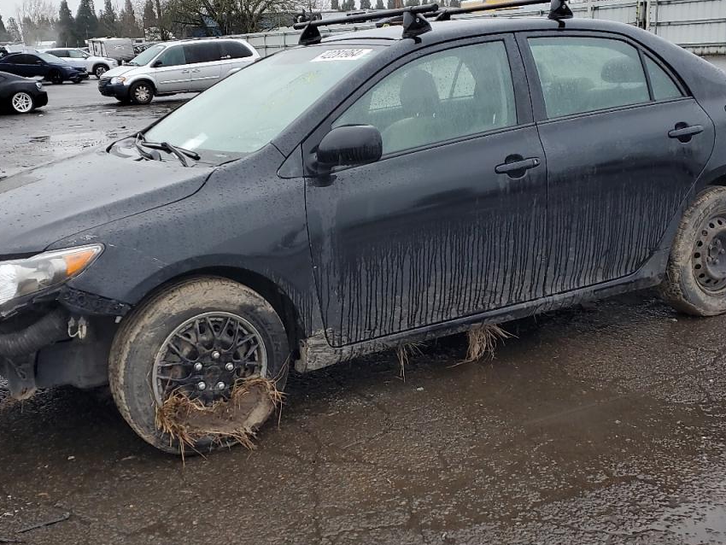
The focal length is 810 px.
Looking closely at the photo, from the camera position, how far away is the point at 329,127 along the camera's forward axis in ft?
11.6

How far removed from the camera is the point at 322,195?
11.3 feet

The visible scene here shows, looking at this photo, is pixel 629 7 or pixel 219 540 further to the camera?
pixel 629 7

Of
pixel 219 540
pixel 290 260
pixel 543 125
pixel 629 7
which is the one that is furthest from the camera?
pixel 629 7

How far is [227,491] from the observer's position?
10.2 ft

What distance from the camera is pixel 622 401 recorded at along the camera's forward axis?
12.6 feet

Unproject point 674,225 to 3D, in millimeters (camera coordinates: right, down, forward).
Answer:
(1668, -252, 4475)

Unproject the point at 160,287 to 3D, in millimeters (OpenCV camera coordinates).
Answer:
(-813, 60, 3200)

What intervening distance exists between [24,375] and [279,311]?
1.08 meters

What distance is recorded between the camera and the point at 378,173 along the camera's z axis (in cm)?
356

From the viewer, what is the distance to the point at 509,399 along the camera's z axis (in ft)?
12.7

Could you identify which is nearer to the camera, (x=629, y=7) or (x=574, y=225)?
(x=574, y=225)

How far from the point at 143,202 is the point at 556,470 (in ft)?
6.43

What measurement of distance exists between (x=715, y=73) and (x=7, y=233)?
386 cm

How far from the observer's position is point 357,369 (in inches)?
167

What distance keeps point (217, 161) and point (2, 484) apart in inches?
63.2

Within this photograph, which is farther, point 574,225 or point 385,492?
point 574,225

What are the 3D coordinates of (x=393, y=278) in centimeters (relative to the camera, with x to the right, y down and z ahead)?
(13, 3, 365)

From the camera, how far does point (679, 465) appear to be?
3.31 m

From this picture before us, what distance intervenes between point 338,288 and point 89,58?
140 feet

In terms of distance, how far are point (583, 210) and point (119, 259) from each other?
2.31 metres

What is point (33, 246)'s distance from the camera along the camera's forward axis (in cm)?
304

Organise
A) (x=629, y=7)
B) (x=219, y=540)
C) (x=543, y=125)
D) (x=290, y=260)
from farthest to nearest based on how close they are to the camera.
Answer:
1. (x=629, y=7)
2. (x=543, y=125)
3. (x=290, y=260)
4. (x=219, y=540)
